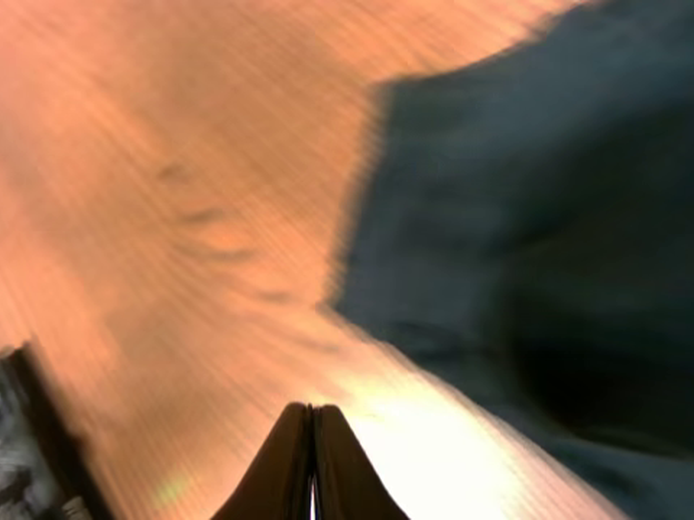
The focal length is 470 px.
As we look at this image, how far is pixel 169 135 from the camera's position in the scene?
245 millimetres

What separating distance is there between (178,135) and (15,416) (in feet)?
0.741

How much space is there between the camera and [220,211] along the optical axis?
0.228m

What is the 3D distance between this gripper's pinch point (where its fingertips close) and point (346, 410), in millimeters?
107

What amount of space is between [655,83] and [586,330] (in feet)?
0.243

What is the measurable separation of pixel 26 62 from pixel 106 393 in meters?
0.242

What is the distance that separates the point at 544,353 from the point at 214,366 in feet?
0.507

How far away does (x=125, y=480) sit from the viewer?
27.8 centimetres

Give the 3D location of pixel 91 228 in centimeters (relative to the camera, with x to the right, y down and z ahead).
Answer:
(-16.1, -2.0, 28.4)

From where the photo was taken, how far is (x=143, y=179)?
0.842 ft

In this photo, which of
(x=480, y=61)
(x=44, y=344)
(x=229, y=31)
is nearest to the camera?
(x=480, y=61)

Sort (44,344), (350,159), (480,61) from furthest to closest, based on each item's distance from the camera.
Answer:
(44,344), (350,159), (480,61)

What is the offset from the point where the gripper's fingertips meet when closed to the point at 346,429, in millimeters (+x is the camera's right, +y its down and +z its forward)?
(7, -6, -16)

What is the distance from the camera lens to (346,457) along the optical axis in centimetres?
6.8

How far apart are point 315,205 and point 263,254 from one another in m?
0.036

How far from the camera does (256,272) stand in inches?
8.60

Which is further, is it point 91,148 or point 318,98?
point 91,148

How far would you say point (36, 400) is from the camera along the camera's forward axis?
311 mm

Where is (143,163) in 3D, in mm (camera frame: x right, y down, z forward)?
(-115, -54, 256)

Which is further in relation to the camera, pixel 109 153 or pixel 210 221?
pixel 109 153

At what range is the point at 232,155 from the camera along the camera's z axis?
0.223 metres

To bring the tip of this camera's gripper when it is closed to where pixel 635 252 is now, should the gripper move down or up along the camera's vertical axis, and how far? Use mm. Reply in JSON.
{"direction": "up", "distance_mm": 37}

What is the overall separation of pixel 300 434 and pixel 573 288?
11.0 centimetres

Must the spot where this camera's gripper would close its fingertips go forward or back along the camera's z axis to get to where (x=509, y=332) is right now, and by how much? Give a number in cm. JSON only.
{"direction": "forward", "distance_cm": 6.7}

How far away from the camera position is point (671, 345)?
139mm

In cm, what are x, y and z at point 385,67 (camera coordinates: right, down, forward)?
(1.4, -7.5, 18.2)

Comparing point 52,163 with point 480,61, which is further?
point 52,163
